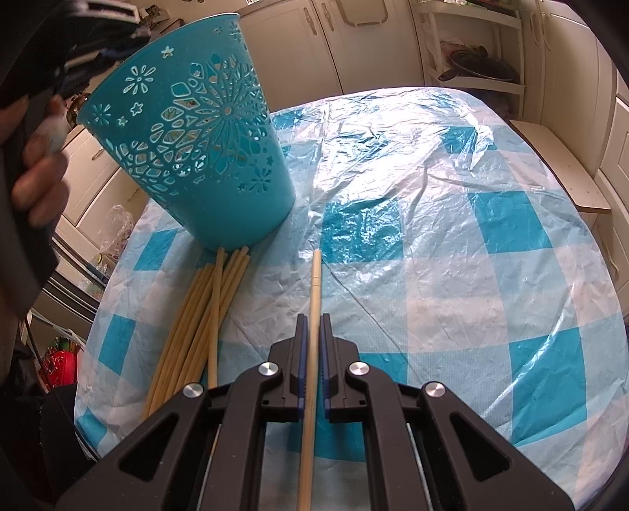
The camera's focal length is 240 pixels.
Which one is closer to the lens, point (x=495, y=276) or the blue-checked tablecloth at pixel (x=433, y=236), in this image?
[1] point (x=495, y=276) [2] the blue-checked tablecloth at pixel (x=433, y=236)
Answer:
1
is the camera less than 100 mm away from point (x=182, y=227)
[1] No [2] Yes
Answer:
1
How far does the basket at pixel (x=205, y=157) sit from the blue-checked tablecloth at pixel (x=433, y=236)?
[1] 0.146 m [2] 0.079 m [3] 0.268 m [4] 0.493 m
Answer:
1
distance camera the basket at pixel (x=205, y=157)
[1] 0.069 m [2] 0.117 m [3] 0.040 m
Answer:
2
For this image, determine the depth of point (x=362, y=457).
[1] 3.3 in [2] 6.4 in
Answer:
1
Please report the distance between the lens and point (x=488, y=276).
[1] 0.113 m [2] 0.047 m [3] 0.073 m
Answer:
1
